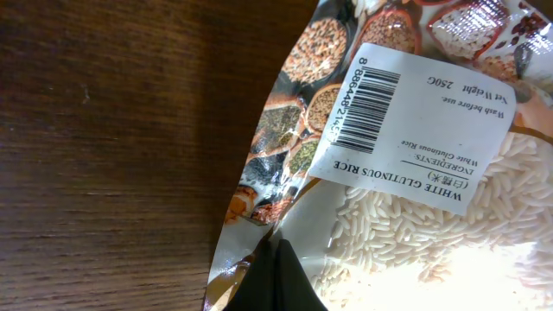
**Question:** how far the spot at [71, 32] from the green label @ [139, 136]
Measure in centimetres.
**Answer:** No green label in view, so I can't say.

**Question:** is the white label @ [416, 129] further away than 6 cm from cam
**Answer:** Yes.

